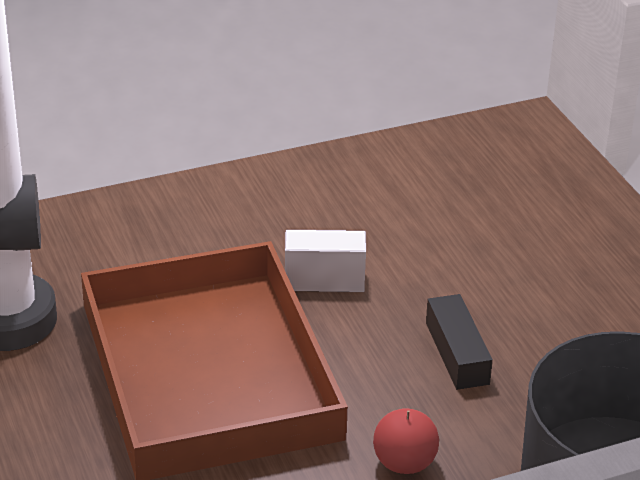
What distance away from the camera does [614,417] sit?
1.70 m

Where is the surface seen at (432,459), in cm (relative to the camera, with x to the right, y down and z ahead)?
(11.1, 21.6, 161.4)

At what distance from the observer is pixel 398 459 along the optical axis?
159.8cm

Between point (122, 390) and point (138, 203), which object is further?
point (138, 203)

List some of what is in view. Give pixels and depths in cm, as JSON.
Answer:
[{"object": "tray", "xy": [210, 361], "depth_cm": 175.7}]

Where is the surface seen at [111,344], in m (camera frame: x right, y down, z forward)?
(-0.226, 0.113, 1.776)

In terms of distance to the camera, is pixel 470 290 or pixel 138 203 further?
pixel 138 203

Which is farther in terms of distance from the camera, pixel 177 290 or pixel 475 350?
pixel 177 290

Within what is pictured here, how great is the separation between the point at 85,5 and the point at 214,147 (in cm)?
73.8

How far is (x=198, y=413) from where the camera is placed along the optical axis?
1.69 meters

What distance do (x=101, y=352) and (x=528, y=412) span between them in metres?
0.47

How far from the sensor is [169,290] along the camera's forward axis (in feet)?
6.06

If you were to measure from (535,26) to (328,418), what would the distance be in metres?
2.68

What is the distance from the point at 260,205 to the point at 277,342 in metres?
0.26

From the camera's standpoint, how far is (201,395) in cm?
171.4

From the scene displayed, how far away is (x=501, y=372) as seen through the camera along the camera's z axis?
5.762 feet

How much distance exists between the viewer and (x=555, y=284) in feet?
6.17

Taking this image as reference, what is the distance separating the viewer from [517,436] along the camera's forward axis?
1.68 metres
